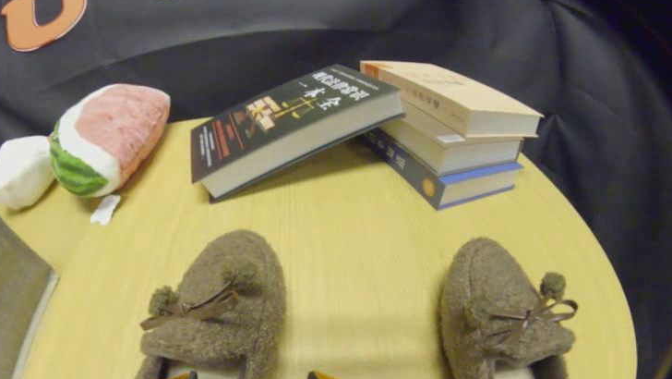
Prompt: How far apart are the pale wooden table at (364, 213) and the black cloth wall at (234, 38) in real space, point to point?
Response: Roughly 0.528 m

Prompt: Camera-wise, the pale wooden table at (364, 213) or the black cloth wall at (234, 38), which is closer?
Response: The pale wooden table

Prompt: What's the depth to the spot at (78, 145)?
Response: Roughly 0.265 m

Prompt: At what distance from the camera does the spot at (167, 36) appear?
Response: Roughly 0.505 m

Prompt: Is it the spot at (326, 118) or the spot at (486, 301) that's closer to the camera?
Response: The spot at (486, 301)

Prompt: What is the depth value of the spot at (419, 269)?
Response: Roughly 0.246 m

